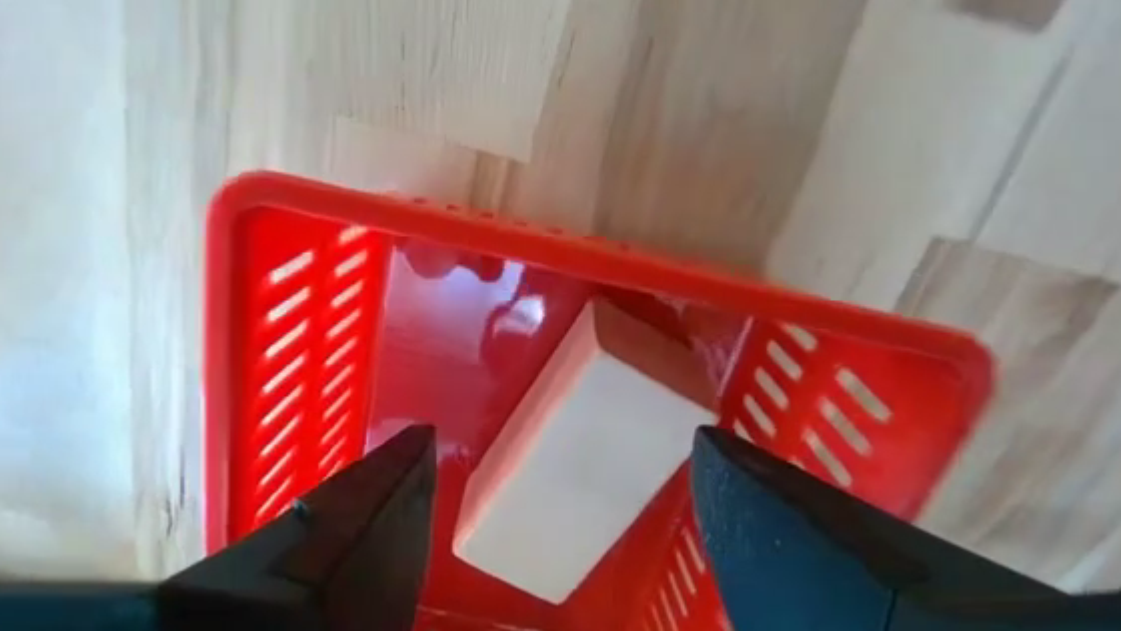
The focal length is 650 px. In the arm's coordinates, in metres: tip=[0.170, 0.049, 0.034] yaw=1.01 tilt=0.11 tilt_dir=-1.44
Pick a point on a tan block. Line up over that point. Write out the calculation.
Tan block: at (583, 461)
Where the gripper would land: (575, 401)
Error right in the picture ≈ 0.002 m
Error up in the picture ≈ -0.015 m
Picture right, in the arm's axes = (cos(yaw), sin(yaw)) = (cos(1.01), sin(1.01)) = (0.532, 0.847)
Picture up, in the arm's axes = (-sin(yaw), cos(yaw)) = (-0.847, 0.532)
Move = error right × picture right + error up × picture up = 0.002 × (0.532, 0.847) + (-0.015) × (-0.847, 0.532) = (0.014, -0.006) m
New position = tip + move = (0.170, 0.049) + (0.014, -0.006) = (0.184, 0.043) m
Distance to move = √(0.014² + (-0.006)²) = 0.015 m
Already lined up (within 0.02 m)? 0.015 < 0.02, so yes
